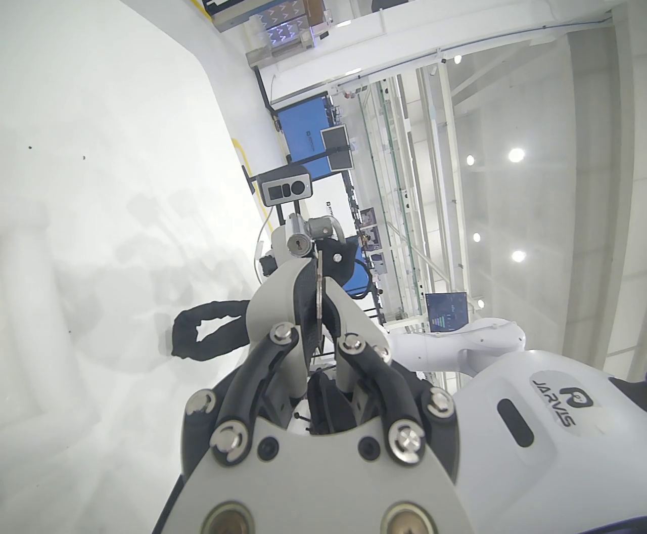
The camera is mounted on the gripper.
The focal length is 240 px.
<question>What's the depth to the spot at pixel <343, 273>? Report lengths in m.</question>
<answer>Around 0.207 m.</answer>
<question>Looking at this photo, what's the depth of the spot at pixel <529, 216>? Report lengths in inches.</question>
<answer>About 135.5 in.</answer>
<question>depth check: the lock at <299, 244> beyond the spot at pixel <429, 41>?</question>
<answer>no</answer>
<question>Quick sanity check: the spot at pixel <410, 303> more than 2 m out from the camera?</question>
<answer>yes</answer>
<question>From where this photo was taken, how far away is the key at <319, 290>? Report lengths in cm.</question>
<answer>The camera is 12.4 cm from the key at <319, 290>.</answer>
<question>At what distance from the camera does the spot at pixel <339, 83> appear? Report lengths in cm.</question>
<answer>Roughly 335.3 cm.</answer>
